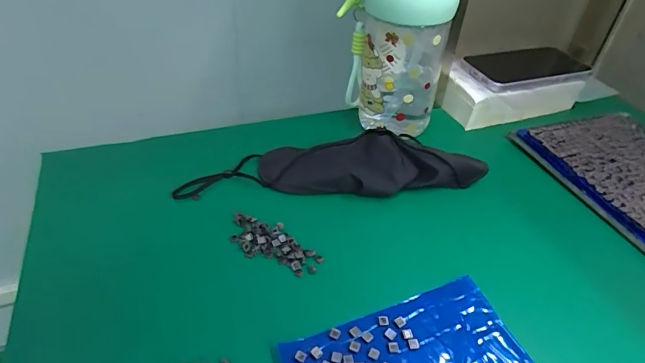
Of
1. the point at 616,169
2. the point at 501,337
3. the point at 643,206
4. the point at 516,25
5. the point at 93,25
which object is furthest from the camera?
the point at 516,25

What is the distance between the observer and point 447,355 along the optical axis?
262 mm

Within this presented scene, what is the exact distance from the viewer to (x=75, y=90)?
59.5 centimetres

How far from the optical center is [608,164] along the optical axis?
0.412m

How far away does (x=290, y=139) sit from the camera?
464mm

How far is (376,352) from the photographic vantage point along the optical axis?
0.863 feet

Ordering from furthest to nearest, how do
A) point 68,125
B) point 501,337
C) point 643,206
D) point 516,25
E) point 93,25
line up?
point 68,125, point 516,25, point 93,25, point 643,206, point 501,337

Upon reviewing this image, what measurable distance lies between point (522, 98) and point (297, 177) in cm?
29.1

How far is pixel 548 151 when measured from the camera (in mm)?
424

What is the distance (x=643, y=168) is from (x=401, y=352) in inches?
13.39

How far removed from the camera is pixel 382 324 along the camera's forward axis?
10.93 inches

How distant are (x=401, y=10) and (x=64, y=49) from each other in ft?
1.414

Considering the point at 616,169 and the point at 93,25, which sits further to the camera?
the point at 93,25

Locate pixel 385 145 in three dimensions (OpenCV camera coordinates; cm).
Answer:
(6.1, -3.5, 38.5)

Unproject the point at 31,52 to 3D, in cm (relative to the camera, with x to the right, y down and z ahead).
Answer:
(-37.9, -16.8, 52.2)

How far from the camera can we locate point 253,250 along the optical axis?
0.324 meters

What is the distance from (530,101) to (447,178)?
7.41 inches

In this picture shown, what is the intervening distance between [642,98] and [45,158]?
720mm

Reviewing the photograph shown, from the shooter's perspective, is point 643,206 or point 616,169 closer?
point 643,206

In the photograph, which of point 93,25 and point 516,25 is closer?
point 93,25

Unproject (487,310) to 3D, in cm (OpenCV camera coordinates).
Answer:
(11.8, 9.1, 28.5)

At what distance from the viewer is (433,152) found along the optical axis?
0.385m

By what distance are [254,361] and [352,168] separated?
18.4cm
